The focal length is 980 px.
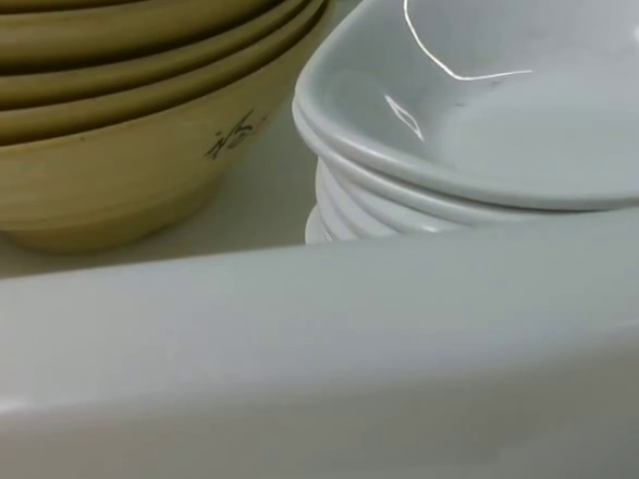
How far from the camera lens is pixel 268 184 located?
42.7cm

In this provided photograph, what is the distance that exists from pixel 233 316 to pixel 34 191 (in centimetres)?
21.5

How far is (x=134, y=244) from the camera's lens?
393 millimetres

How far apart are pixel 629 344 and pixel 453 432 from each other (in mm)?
27

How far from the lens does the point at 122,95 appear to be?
0.313m

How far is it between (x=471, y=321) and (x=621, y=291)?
21 mm

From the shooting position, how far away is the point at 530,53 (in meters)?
0.258

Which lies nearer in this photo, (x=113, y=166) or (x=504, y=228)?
(x=504, y=228)

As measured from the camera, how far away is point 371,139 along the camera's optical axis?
0.206 meters

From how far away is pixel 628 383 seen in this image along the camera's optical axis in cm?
13.0

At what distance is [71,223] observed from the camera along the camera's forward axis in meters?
0.356

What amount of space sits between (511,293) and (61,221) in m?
0.248

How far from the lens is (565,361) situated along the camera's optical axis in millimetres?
126

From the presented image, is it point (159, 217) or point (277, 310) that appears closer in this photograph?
point (277, 310)

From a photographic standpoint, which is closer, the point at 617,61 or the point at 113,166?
the point at 617,61

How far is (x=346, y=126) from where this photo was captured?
0.211 m

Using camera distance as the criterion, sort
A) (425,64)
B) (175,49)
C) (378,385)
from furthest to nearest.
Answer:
(175,49)
(425,64)
(378,385)

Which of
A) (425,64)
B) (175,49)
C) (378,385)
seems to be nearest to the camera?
(378,385)

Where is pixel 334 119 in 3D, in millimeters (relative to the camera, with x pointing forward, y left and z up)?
(214, -3, 26)

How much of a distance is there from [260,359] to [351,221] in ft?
0.292

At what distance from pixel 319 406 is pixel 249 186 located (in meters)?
0.303

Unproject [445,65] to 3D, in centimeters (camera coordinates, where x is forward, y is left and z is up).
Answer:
(25.2, -3.3, 4.5)

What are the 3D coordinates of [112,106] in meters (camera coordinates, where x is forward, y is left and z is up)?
(0.316, 0.064, 0.042)
